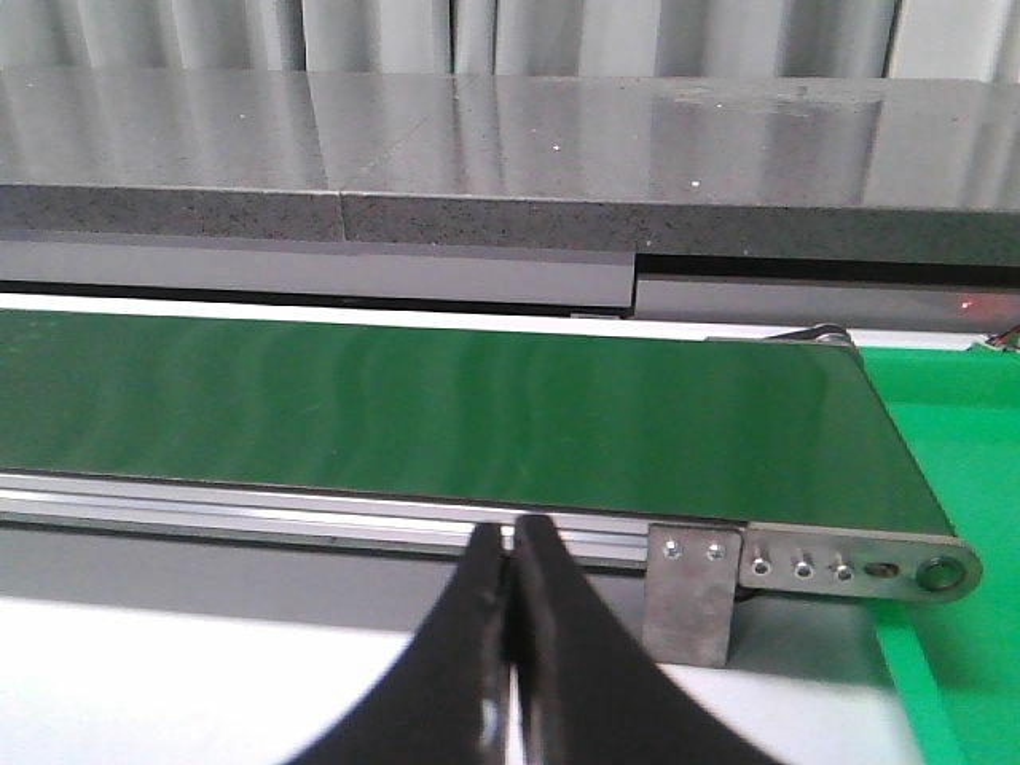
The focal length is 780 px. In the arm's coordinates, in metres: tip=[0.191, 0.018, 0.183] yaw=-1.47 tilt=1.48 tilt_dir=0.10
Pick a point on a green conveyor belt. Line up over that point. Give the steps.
Green conveyor belt: at (448, 415)
Going straight down, the gripper lands: below the picture
Error right in the picture ~ -0.029 m
Error up in the picture ~ 0.221 m
Picture right, in the arm's axes = (cos(yaw), sin(yaw)) = (cos(-1.47), sin(-1.47)) = (0.101, -0.995)
Picture up, in the arm's axes = (-sin(yaw), cos(yaw)) = (0.995, 0.101)
Move = error right * picture right + error up * picture up = -0.029 * (0.101, -0.995) + 0.221 * (0.995, 0.101) = (0.217, 0.051) m
Target = tip + move = (0.191, 0.018) + (0.217, 0.051) = (0.408, 0.069) m
Length of the move = sqrt(0.217**2 + 0.051**2) = 0.223 m
Lined up before the move (within 0.02 m)? 0.223 >= 0.02, so no
